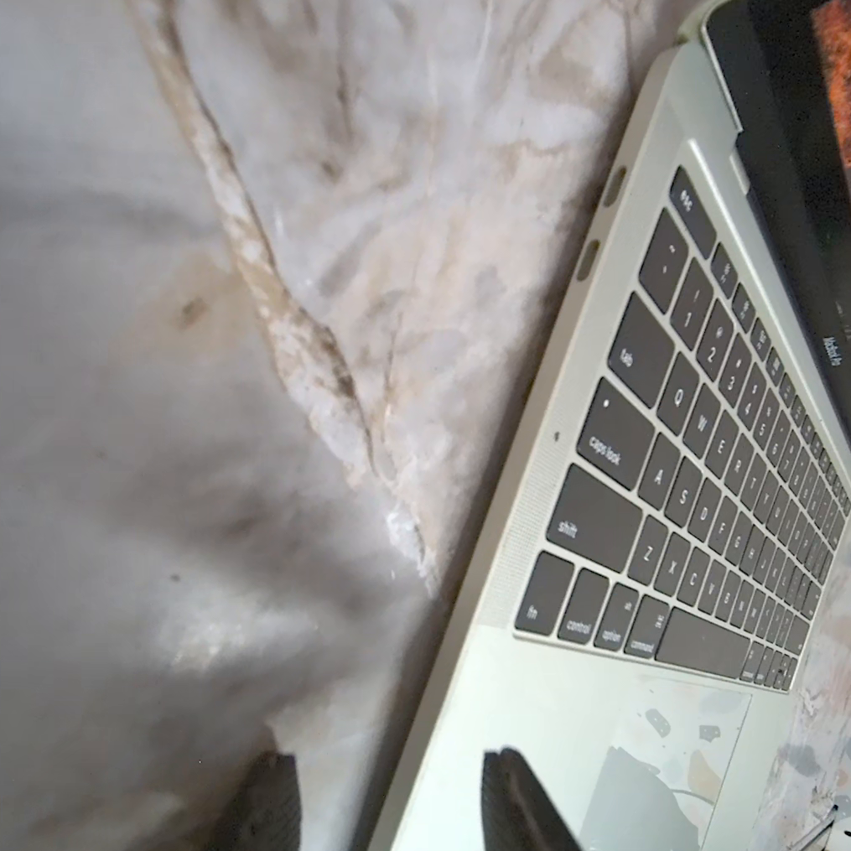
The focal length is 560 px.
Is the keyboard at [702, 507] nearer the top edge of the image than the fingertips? Yes.
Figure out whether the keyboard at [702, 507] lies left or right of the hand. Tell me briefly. Should be right.
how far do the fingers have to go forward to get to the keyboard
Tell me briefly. 3.3 inches forward.
